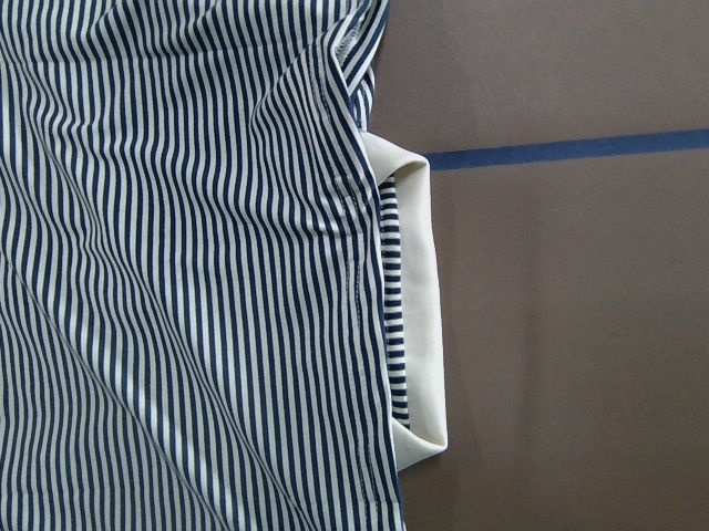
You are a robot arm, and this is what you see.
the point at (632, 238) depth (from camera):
26.4 cm.
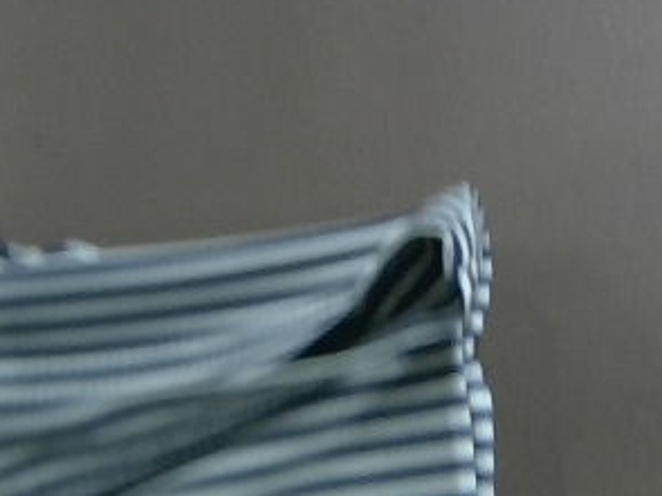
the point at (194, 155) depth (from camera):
26.0 cm.
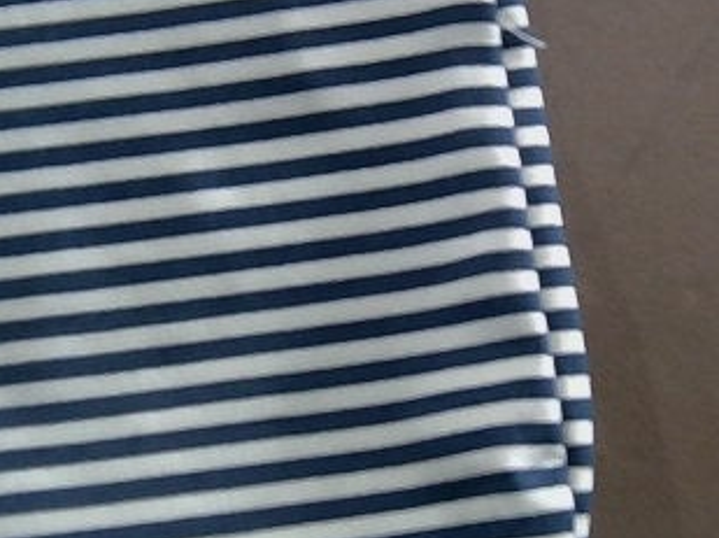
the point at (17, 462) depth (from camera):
15.6 cm.
